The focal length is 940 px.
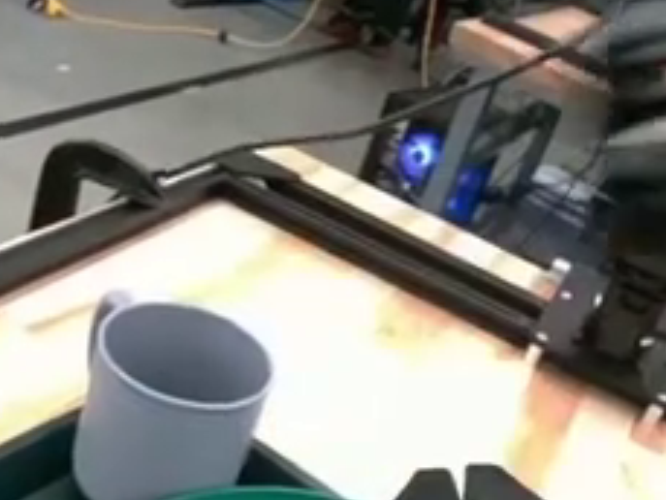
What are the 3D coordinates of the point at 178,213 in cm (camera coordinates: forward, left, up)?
(84.7, 13.4, 3.0)

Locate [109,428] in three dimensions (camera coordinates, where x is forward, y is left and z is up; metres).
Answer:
(0.453, 0.107, -0.087)

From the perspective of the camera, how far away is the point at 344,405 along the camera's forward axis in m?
0.663

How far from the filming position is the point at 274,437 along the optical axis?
60.4cm

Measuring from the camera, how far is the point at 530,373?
80.5cm

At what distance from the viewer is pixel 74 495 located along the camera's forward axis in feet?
1.625

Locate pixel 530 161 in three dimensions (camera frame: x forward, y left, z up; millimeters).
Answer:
(3335, -700, 306)

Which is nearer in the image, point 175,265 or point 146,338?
point 146,338

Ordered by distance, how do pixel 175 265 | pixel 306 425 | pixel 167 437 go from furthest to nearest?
pixel 175 265 > pixel 306 425 > pixel 167 437

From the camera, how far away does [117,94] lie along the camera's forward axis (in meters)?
4.097

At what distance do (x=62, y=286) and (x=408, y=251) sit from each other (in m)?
0.359

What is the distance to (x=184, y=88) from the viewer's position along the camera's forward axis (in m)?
4.434

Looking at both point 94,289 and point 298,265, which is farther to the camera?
point 298,265

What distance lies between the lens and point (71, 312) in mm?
662

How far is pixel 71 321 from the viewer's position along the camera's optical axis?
2.134 ft

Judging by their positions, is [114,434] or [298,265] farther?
[298,265]

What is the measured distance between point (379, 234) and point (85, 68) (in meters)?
3.569

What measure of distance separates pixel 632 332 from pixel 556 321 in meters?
0.068

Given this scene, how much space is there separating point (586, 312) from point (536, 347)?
0.058 meters

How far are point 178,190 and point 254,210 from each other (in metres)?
0.091

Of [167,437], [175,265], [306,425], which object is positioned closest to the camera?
[167,437]

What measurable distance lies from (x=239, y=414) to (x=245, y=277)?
34.1 centimetres

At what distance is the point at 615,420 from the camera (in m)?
0.777
